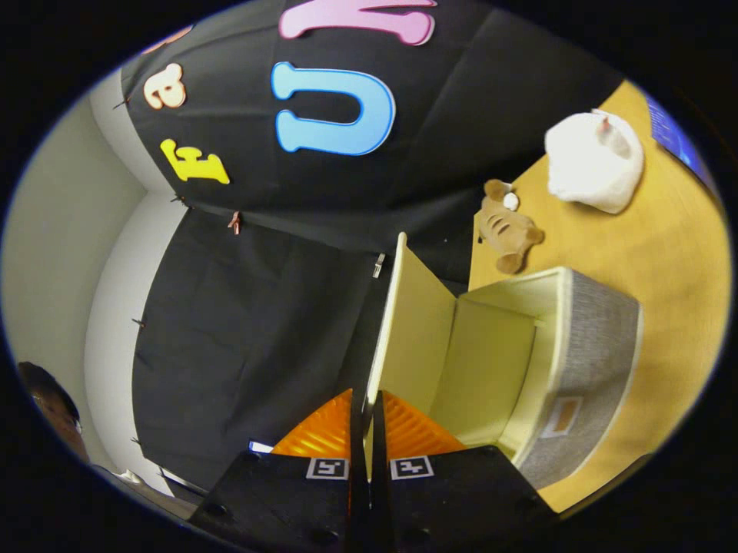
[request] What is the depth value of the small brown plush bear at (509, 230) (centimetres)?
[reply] Approximately 43.6 centimetres.
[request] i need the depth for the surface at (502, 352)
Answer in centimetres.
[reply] About 27.4 centimetres from the camera.
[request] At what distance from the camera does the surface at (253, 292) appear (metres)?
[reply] Somewhere near 1.087 metres.
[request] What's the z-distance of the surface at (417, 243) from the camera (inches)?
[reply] Its depth is about 38.7 inches.
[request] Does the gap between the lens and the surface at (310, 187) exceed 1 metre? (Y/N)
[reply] N
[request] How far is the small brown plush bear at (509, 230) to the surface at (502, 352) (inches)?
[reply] Roughly 11.4 inches.
